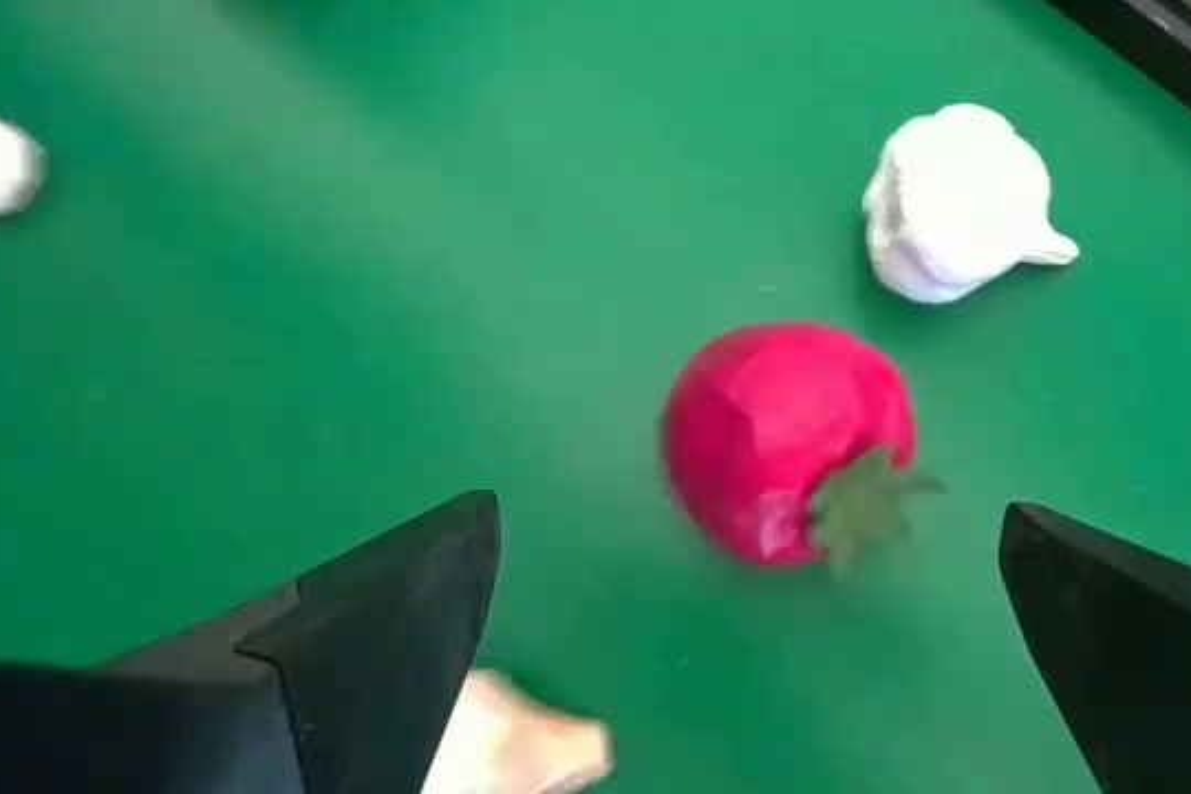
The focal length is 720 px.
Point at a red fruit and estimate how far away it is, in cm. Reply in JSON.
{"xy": [788, 417], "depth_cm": 17.2}
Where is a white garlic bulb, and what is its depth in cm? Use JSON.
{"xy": [960, 184], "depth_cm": 20.1}
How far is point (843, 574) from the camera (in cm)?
22.5
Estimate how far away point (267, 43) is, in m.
0.276
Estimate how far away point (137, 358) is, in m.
0.250
